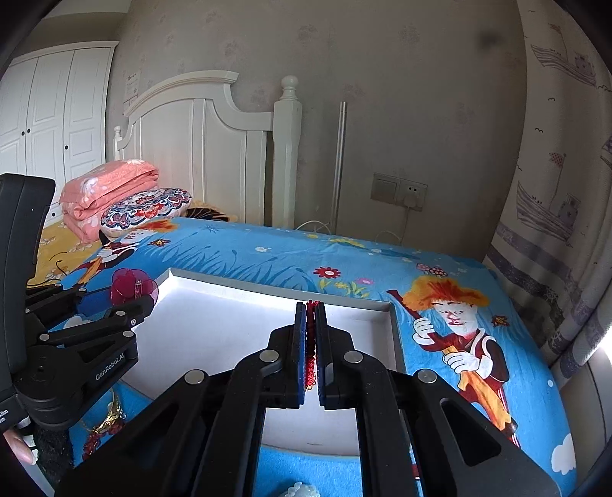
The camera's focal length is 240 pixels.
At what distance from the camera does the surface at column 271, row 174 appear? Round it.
84 centimeters
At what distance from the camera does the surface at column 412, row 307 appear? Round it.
30 centimeters
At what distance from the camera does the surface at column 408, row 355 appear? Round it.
23 centimeters
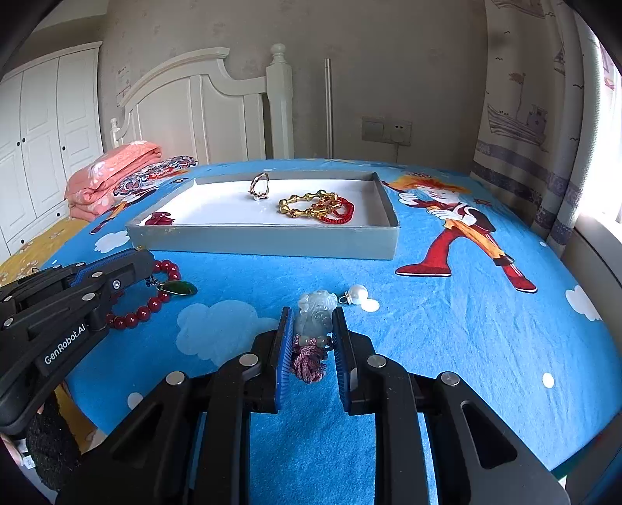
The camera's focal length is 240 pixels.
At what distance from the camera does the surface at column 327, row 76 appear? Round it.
62 centimeters
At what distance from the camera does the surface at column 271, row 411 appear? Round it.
6 centimeters
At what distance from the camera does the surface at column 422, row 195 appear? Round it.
34 centimeters
